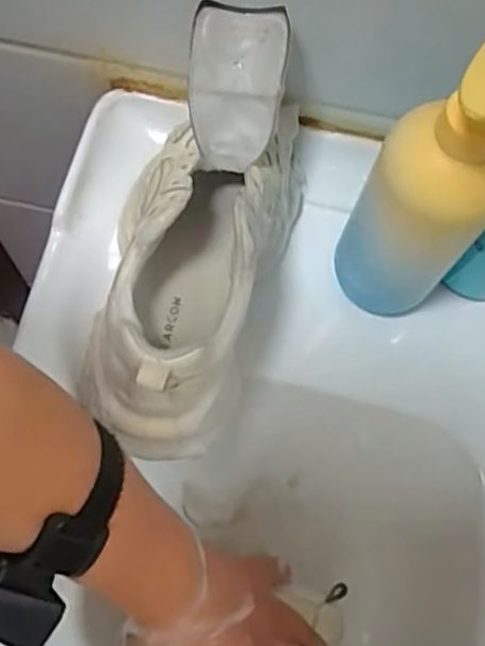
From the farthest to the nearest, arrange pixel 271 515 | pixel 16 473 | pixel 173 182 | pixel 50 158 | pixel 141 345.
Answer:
1. pixel 50 158
2. pixel 271 515
3. pixel 173 182
4. pixel 141 345
5. pixel 16 473

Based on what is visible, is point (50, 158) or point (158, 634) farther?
point (50, 158)

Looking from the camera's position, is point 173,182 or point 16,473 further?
point 173,182

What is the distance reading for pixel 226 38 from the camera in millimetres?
429

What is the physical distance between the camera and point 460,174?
1.203 feet

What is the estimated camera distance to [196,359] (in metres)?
0.382

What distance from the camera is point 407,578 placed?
0.518 meters

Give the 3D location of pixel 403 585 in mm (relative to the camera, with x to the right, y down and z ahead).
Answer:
(115, 185, 518)

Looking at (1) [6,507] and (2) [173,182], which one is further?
(2) [173,182]

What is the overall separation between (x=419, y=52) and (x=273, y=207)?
0.173 m

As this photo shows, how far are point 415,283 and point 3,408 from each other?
0.285 meters

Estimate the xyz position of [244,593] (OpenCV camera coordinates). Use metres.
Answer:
(0.000, 0.163, 0.438)

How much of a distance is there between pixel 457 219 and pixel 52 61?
0.332m

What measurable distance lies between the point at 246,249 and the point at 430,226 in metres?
0.111

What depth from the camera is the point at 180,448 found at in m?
0.456

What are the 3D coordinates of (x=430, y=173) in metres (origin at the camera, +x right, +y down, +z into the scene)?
(0.103, -0.083, 0.373)

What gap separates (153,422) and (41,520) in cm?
11.5

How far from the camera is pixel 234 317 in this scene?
1.335ft

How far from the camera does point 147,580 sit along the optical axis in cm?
38.3

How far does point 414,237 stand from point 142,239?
166 mm

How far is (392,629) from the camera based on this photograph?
0.514 meters

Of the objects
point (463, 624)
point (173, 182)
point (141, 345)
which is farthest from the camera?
point (463, 624)

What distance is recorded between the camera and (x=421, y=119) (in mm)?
368
